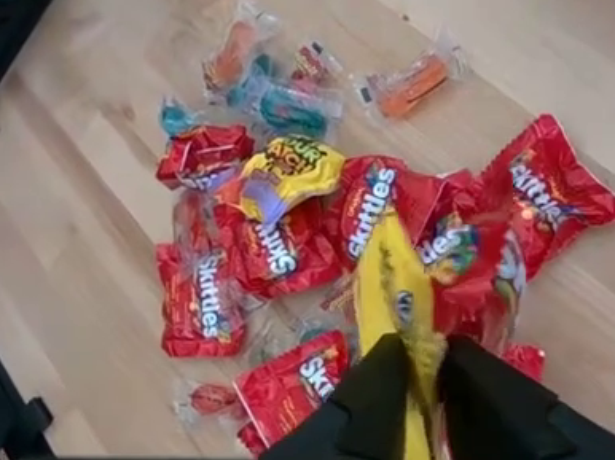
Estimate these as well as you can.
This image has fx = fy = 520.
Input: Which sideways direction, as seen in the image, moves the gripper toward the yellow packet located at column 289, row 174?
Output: Left
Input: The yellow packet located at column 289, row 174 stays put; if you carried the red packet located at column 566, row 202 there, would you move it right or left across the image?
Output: Left
